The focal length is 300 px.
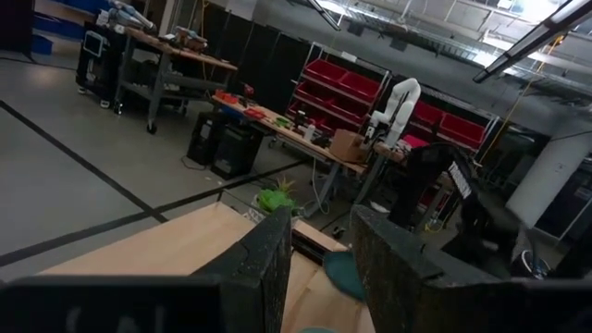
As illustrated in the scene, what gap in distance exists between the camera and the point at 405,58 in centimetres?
482.3

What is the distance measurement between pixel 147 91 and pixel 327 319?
3.554 m

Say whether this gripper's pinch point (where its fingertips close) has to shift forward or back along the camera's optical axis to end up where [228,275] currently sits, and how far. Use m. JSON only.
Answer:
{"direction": "back", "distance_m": 0.050}

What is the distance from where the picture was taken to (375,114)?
2.666 meters

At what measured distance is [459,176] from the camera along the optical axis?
2.005ft

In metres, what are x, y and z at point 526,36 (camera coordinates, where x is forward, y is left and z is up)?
(3.083, -2.379, 1.385)

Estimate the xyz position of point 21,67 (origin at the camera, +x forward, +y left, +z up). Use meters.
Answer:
(3.643, 3.397, 1.258)

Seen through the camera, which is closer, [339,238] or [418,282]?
[418,282]

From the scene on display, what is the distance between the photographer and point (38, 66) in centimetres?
390.5

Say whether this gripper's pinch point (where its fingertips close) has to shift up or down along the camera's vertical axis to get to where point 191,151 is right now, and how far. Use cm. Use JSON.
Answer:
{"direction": "up", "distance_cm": 21.5}

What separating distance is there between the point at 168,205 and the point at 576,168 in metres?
5.657

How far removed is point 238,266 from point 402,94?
2.672m

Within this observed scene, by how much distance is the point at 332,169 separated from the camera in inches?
119.90

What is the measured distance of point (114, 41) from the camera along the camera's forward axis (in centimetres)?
339.5

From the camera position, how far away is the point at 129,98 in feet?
11.937

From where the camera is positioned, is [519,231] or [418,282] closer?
[418,282]

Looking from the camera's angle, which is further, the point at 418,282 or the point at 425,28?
the point at 425,28

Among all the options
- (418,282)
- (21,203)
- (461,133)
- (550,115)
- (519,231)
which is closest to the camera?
(418,282)

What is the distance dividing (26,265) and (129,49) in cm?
280.7

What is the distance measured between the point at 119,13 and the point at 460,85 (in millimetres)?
4821

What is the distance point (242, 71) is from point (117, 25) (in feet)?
5.736

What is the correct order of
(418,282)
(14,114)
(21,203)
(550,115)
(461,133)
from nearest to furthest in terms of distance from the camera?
(418,282) → (21,203) → (14,114) → (461,133) → (550,115)

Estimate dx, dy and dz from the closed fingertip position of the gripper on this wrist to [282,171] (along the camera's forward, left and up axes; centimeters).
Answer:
(385.7, 21.8, -0.8)

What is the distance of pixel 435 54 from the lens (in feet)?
15.422

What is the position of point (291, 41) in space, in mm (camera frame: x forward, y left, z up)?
(4643, 101, 1995)

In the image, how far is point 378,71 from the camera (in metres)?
4.465

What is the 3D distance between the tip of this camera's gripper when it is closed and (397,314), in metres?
0.043
